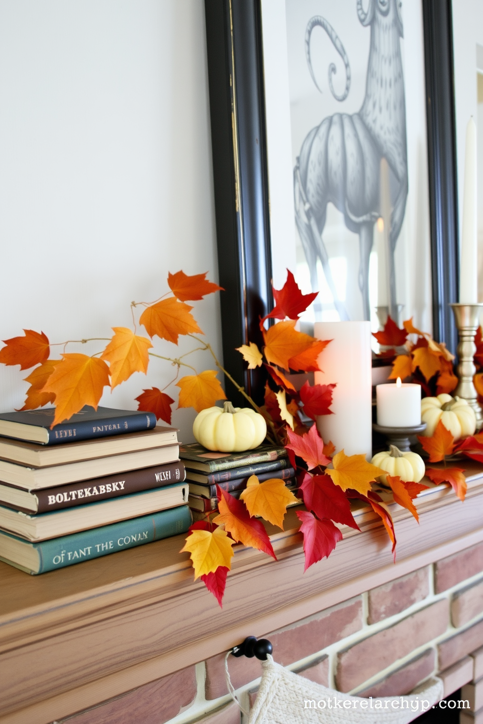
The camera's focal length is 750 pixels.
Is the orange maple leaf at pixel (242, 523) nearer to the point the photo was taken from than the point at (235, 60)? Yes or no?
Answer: Yes
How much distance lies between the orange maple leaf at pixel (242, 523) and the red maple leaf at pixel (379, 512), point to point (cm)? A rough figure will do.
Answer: 18 cm
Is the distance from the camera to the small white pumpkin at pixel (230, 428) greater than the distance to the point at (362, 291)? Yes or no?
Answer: No
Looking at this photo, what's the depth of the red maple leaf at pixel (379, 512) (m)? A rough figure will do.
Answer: 0.90 m
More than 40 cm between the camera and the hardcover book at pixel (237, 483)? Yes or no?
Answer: Yes
